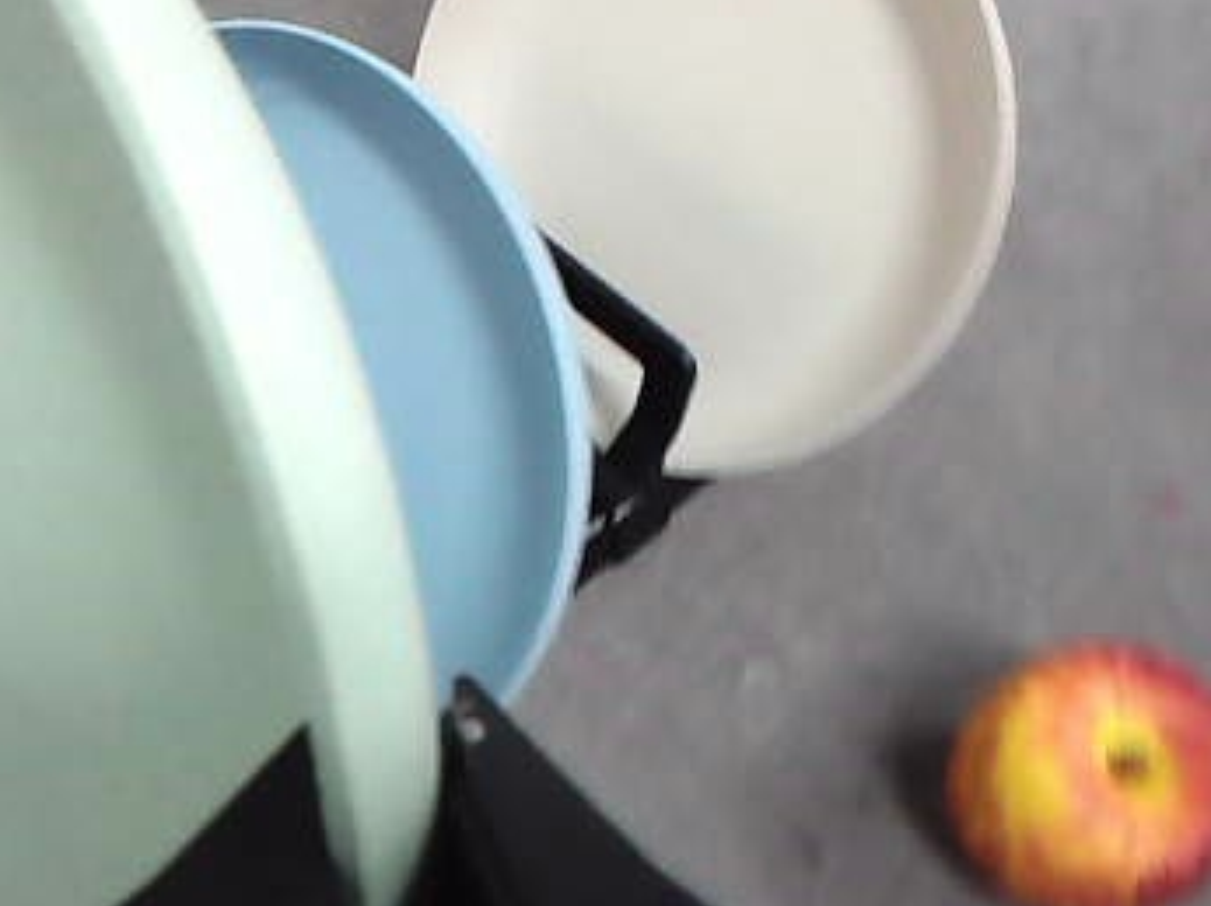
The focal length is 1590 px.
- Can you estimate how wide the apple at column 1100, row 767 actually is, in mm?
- About 75 millimeters
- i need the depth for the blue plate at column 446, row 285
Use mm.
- About 386 millimeters
